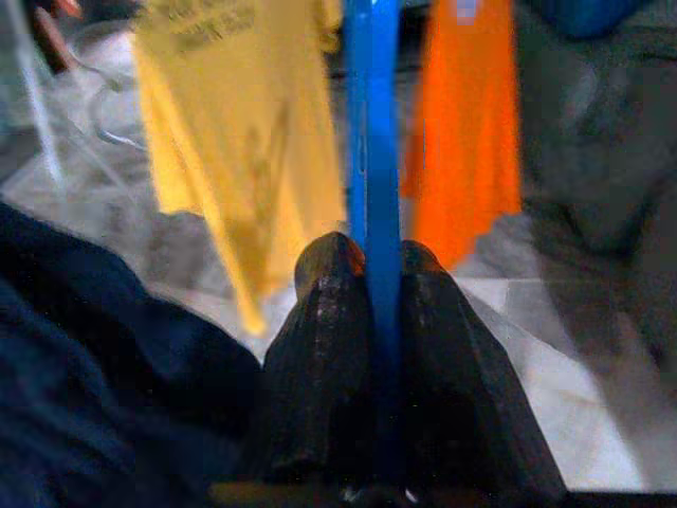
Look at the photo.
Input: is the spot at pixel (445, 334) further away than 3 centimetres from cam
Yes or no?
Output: yes
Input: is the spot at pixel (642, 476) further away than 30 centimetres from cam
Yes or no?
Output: yes
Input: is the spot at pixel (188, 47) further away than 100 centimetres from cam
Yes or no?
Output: no
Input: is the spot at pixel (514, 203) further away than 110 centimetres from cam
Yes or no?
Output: no
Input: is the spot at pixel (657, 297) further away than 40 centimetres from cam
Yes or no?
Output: yes
